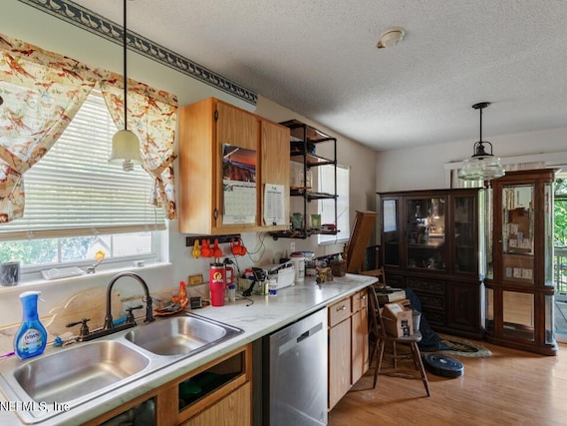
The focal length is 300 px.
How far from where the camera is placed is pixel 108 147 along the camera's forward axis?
5.28ft

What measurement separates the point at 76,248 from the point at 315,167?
230 centimetres

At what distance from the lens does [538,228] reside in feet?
10.7

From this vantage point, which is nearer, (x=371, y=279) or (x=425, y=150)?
(x=371, y=279)

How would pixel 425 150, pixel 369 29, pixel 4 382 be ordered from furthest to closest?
pixel 425 150 → pixel 369 29 → pixel 4 382

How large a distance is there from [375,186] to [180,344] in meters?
3.80

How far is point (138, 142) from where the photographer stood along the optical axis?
132cm

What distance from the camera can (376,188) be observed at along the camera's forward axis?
4.69m

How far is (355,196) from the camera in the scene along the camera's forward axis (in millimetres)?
4112

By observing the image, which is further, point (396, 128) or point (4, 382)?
point (396, 128)

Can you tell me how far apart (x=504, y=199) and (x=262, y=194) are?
2939 millimetres

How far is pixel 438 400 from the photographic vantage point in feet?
7.88

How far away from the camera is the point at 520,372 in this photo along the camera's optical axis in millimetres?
2841

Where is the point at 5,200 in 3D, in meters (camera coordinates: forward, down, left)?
(1.20, -0.05, 1.12)

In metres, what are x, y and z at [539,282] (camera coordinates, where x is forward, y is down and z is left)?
(3.24, 0.73, -2.69)

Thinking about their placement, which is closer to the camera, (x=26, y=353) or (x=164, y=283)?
(x=26, y=353)

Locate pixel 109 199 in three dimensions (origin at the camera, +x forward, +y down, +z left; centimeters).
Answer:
(161, -8, 94)

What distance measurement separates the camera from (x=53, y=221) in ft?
4.58

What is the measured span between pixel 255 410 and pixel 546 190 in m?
3.57

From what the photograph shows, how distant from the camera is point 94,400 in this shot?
3.02 feet

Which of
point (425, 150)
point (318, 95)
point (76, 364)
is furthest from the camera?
point (425, 150)

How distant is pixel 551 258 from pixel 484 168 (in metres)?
1.53

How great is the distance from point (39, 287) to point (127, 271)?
37cm
